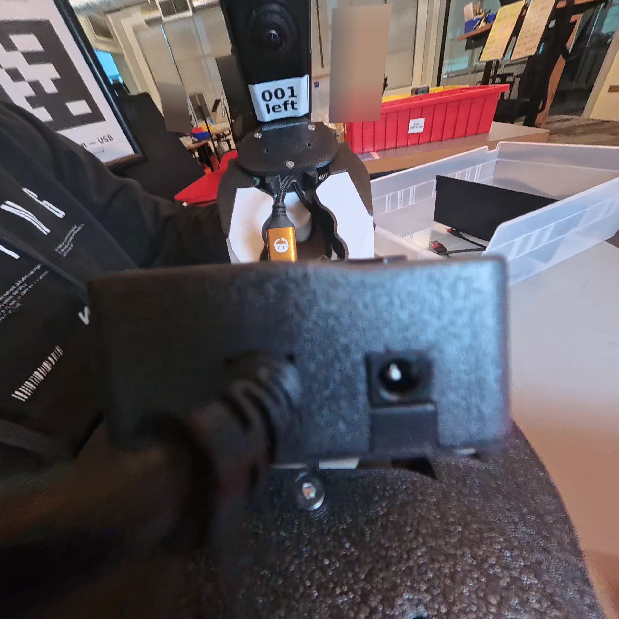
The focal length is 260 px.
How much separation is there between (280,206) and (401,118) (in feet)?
2.535

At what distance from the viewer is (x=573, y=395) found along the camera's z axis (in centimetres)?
20.2

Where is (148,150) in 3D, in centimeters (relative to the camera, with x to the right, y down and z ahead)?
(-54.0, -53.2, 86.9)

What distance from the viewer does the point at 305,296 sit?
0.157ft

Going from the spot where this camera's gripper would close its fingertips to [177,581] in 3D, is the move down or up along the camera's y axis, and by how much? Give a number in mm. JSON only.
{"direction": "down", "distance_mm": 50}

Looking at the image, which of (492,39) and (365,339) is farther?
(492,39)

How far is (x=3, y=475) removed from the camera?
0.168m

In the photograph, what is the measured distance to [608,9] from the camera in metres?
3.499

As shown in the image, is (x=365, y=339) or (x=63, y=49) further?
(x=63, y=49)

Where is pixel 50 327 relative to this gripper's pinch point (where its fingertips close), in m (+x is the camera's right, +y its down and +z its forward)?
(-0.221, 0.023, 0.078)

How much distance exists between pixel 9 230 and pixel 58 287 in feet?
0.182

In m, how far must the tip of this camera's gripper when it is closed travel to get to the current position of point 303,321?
0.096

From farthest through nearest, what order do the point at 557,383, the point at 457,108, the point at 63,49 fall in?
the point at 457,108 → the point at 63,49 → the point at 557,383

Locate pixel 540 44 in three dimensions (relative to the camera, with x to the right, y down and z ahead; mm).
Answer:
(1601, -1838, 1802)

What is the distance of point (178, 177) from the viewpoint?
3.102 ft

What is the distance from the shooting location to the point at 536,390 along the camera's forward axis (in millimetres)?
209

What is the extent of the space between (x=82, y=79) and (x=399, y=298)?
0.815 meters

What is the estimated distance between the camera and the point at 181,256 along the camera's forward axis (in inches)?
15.36

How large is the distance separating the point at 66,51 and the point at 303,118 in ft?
2.119

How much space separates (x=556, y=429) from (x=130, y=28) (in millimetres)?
7479

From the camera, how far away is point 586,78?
12.906 feet

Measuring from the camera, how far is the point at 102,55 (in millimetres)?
4354

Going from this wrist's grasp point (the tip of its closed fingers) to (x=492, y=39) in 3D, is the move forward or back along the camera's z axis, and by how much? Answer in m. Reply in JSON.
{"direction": "forward", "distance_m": 2.001}

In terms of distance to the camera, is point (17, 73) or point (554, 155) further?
point (17, 73)

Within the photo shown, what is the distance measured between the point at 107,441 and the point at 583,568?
0.315 feet

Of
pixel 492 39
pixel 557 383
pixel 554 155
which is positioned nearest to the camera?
pixel 557 383

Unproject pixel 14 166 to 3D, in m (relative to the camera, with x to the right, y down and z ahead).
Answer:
(-0.283, -0.138, 0.250)
